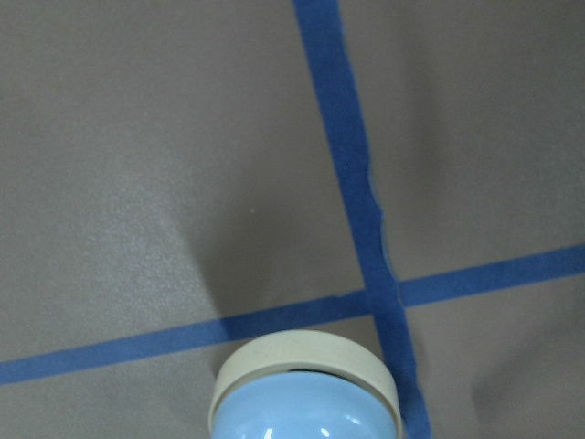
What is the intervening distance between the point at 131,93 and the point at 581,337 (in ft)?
0.54

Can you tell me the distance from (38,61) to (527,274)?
15.8 cm

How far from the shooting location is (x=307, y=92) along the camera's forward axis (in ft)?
0.38

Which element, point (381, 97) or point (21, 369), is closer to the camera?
point (381, 97)

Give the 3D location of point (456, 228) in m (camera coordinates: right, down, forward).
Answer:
(0.050, 0.002, 0.130)

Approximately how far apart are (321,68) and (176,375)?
12.3 centimetres

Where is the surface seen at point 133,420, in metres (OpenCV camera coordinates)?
(-0.066, 0.082, 0.175)

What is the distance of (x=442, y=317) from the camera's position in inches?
5.72

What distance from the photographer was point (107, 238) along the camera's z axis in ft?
0.46

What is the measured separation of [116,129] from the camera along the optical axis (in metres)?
0.12

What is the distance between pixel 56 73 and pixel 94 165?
0.088 ft

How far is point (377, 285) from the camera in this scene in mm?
141

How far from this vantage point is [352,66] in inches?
4.38

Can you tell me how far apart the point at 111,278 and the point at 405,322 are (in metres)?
0.10

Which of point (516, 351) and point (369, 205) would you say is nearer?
point (369, 205)

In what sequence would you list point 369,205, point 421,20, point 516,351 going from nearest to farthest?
point 421,20, point 369,205, point 516,351

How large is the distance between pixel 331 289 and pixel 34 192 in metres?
0.10

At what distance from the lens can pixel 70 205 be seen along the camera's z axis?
5.28 inches

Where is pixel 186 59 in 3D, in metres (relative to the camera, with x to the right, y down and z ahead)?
(-0.028, -0.043, 0.113)

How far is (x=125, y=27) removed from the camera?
0.11 metres

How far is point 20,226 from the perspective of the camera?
0.14 meters

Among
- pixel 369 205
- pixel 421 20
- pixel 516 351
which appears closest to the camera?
pixel 421 20
